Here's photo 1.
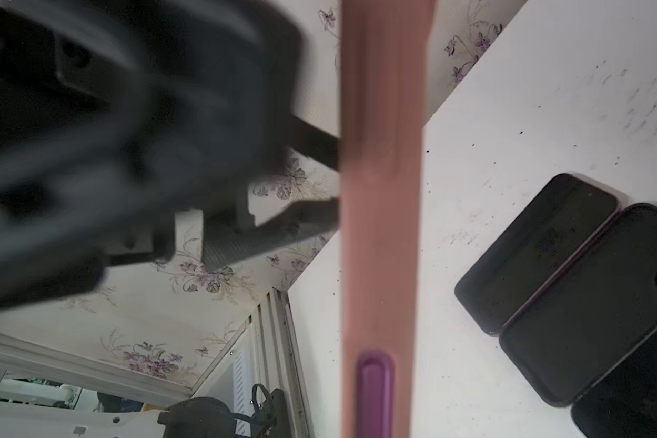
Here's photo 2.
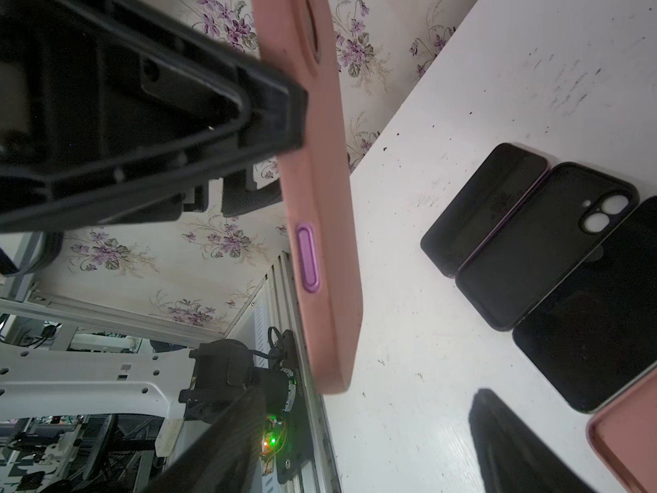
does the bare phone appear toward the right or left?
right
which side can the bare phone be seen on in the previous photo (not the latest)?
right
